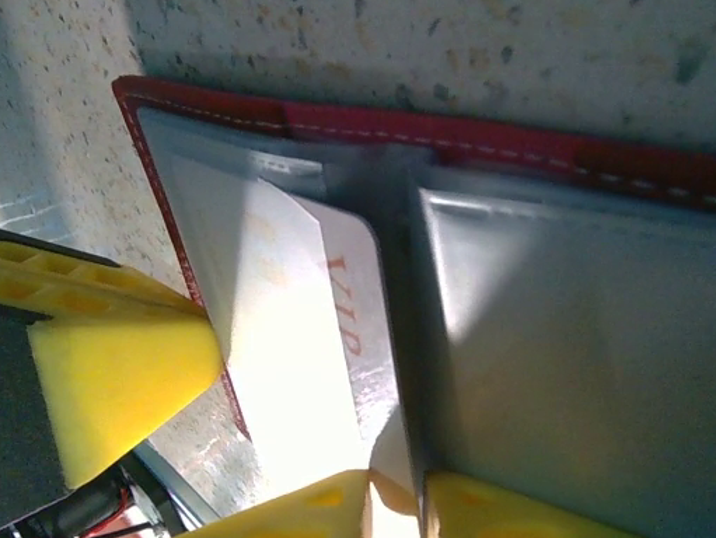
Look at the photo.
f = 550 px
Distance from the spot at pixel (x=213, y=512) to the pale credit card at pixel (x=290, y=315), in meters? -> The distance is about 0.214 meters.
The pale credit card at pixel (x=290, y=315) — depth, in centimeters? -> I'd estimate 10.4 centimeters.
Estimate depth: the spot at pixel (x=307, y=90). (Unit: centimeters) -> I'd say 8.2 centimeters.
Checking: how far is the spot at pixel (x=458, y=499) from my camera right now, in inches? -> The depth is 3.0 inches.
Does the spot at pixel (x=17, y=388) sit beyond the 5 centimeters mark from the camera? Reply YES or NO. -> YES.
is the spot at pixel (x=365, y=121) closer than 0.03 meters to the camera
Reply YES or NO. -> NO.
